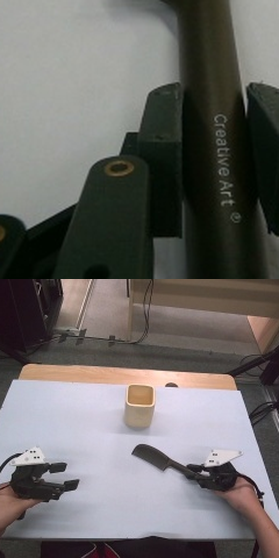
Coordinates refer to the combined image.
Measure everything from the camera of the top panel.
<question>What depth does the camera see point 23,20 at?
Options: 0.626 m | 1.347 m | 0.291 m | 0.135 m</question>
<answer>0.135 m</answer>
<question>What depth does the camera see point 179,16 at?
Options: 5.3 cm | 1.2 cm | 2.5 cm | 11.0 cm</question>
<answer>11.0 cm</answer>
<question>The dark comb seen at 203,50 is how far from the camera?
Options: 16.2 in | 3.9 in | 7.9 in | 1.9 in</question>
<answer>3.9 in</answer>
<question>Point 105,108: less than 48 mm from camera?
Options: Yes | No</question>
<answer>No</answer>
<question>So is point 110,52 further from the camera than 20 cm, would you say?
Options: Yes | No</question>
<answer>No</answer>
